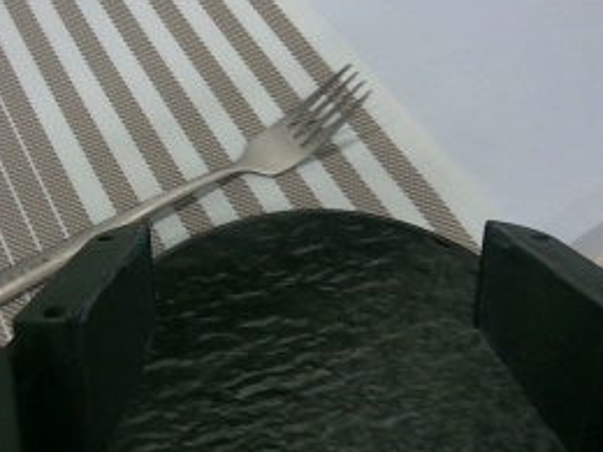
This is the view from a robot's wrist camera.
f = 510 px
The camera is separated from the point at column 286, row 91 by 24.9 cm.
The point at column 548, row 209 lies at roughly 22.8 cm from the camera.
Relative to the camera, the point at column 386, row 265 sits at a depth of 19.6 cm.
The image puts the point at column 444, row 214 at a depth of 22.6 cm.
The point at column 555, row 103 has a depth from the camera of 25.0 cm.
